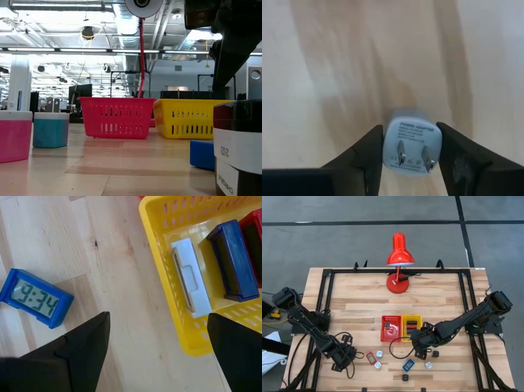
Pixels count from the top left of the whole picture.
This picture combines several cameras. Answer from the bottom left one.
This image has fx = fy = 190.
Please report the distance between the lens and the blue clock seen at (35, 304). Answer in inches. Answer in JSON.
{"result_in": 7}
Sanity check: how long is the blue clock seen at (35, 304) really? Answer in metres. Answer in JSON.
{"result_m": 0.06}
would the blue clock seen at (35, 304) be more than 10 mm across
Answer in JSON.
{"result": true}
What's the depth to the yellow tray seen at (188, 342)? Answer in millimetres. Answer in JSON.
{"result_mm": 131}
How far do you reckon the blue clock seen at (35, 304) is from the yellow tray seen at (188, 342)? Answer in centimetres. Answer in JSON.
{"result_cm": 15}
